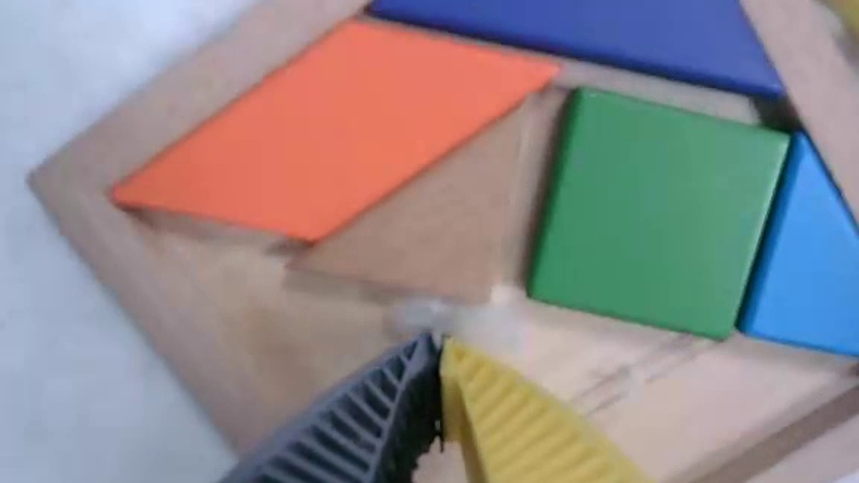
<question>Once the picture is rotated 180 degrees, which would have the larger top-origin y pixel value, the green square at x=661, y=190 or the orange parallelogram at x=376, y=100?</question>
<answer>the orange parallelogram</answer>
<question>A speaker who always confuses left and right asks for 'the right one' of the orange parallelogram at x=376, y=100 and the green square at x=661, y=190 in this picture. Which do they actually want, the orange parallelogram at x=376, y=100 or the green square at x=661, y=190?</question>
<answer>the orange parallelogram</answer>
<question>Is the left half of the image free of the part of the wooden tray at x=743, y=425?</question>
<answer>yes</answer>
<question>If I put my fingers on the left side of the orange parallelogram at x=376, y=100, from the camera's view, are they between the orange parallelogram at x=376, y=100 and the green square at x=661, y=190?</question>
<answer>no</answer>
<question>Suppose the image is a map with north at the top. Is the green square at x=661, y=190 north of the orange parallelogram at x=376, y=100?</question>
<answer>no</answer>
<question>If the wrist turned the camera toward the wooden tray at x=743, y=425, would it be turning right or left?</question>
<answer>right</answer>
